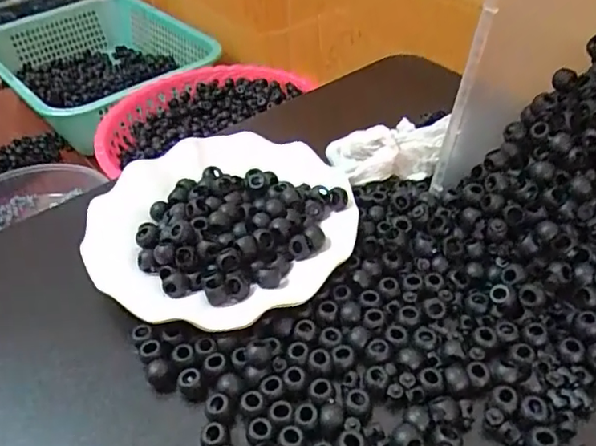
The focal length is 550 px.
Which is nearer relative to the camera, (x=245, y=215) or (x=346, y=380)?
(x=346, y=380)

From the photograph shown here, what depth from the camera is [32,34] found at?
1.107 metres

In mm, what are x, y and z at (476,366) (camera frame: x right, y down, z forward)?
(96, 77, 297)

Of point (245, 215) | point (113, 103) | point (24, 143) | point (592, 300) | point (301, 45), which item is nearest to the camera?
point (592, 300)

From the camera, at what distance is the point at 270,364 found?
30.4cm

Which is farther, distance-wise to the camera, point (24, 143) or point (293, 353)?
point (24, 143)

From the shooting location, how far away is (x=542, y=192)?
345mm

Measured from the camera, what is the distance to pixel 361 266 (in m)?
0.354

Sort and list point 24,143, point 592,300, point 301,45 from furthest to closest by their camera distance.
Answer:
point 301,45
point 24,143
point 592,300

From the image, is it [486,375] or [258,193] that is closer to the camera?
[486,375]

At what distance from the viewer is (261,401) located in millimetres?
290

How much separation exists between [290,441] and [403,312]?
0.102 m

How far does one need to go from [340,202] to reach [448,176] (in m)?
0.075

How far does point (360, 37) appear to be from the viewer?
1036 mm

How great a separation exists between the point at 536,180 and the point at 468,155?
4.6 centimetres

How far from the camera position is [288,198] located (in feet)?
1.244

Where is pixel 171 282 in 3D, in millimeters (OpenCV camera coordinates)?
(-78, 37, 339)

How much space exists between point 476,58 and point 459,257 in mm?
122

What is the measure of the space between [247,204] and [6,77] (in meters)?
0.711

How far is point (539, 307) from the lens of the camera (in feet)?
1.041

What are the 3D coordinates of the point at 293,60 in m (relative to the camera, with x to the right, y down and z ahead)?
(-0.009, -0.309, 1.049)

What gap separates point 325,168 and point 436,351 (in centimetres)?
16.9

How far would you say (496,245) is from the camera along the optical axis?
345 mm
